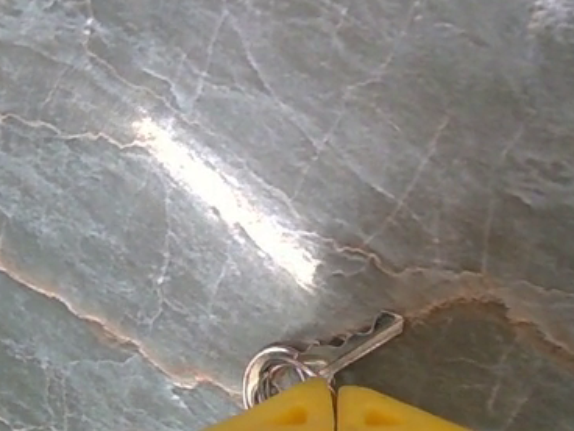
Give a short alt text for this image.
Gripper above a key on a marbled grey surface
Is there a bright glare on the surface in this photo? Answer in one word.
Yes
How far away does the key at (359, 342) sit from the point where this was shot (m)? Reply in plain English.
Estimated at 0.099 m.
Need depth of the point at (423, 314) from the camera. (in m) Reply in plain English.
The depth is 0.094 m.
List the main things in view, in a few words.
Metal key, ring, yellow gripper fingers, veined stone-look surface
